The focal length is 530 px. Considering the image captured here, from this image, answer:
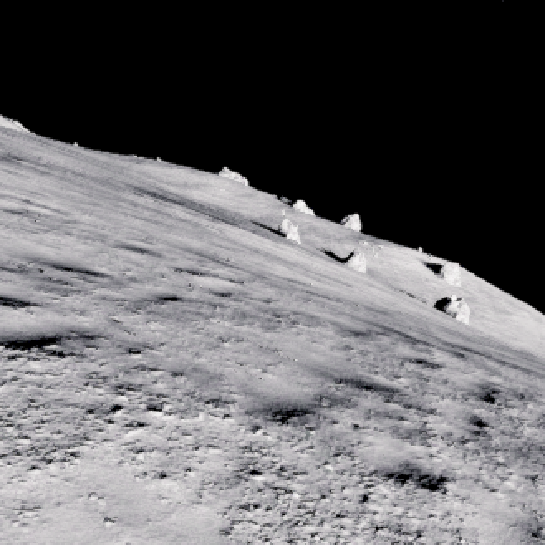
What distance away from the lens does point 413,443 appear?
4.76 m

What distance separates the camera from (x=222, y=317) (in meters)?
6.94

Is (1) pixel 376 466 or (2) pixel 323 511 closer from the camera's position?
(2) pixel 323 511

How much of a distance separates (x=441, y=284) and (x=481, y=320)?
11.3 m

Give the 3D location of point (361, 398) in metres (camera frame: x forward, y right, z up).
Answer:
(5.50, 0.94, -1.34)

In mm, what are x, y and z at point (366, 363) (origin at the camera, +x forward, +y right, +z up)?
(6911, 1236, -1223)

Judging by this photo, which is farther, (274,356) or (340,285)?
(340,285)

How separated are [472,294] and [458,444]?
73969 millimetres

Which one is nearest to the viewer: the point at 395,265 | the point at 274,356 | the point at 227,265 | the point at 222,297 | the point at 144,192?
the point at 274,356

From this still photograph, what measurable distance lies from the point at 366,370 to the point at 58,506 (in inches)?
181

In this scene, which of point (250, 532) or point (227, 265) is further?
point (227, 265)

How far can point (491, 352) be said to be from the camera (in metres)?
12.6

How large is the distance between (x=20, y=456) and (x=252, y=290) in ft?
21.1

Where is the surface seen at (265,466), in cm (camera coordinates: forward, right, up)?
(354, -5, -134)

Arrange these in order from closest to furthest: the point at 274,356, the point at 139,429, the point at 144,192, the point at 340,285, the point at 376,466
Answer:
the point at 139,429, the point at 376,466, the point at 274,356, the point at 340,285, the point at 144,192

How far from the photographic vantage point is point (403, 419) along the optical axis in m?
5.28

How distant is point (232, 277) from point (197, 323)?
3.46m

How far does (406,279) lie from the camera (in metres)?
65.8

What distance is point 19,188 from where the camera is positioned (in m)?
11.4

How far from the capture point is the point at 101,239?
9314 mm

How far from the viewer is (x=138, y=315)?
5921 mm

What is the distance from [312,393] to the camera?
514cm

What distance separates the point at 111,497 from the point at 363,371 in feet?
13.8
